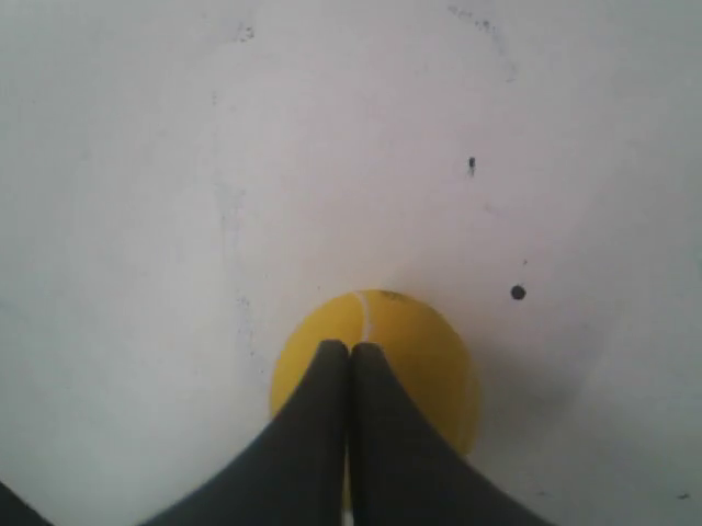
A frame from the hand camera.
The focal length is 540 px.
The camera sees the point at <624, 117> at a depth of 16 centimetres.
The point at <417, 71> and the point at <299, 129> are 5 centimetres apart.
From where the picture was taken, the point at <310, 64> is about 19 centimetres away.
The actual distance between the point at <621, 115> and the point at <699, 263> is close to 5 centimetres.
The point at <699, 263> and the point at <378, 390> differ in depth, and the closer of them is the point at <378, 390>.
